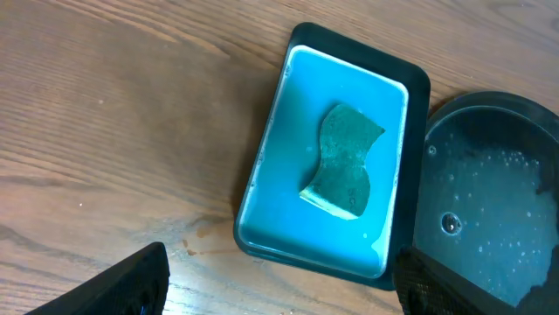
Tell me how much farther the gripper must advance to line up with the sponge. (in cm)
Roughly 18.3 centimetres.
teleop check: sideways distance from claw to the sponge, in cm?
Right by 5.9 centimetres.
